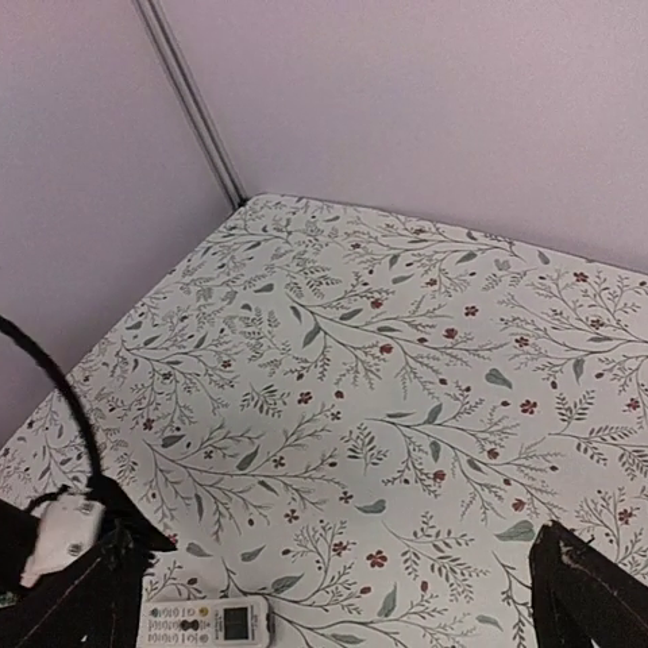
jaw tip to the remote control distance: 33.0 centimeters.
